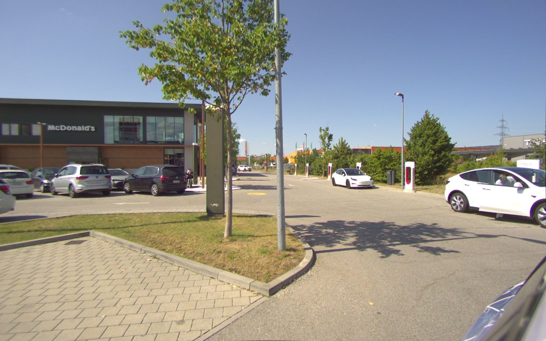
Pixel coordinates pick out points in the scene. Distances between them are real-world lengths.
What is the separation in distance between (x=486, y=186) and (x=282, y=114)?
7707mm

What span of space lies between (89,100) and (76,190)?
26403mm

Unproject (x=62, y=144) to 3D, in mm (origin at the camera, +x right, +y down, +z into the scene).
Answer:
(-25478, -2755, 34875)

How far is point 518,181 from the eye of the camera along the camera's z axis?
26.7ft

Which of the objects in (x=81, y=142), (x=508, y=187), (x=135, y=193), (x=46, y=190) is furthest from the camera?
(x=81, y=142)

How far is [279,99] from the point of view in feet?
15.6

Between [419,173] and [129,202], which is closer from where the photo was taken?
[129,202]

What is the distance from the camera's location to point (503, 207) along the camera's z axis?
8.43 meters

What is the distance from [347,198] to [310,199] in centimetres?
222

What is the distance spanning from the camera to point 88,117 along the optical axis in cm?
3673

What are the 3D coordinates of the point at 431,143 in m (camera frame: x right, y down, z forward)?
(12.89, -1.79, 22.44)

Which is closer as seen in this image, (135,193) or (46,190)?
(135,193)

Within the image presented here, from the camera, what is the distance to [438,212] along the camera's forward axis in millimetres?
9849

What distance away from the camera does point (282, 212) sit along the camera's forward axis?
9.05m

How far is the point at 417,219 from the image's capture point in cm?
836

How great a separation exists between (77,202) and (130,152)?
27.7 meters

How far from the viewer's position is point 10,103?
33.8 metres

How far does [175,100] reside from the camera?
212 inches

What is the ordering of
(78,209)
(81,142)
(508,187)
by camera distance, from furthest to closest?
(81,142), (78,209), (508,187)

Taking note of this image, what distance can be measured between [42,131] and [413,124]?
3665 centimetres

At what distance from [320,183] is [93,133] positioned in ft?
99.5

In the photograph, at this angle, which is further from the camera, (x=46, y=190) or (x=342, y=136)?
(x=342, y=136)

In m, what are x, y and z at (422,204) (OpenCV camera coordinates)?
(6.59, 1.53, 12.17)
